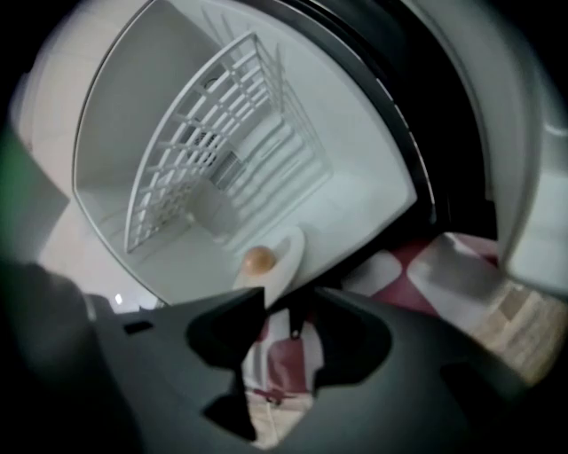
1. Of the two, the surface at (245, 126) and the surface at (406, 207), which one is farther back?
the surface at (245, 126)
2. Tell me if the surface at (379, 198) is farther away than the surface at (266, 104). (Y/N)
N
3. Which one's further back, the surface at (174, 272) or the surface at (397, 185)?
the surface at (174, 272)
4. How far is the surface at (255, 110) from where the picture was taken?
~0.185 meters
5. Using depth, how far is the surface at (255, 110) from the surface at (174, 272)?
~0.330 meters
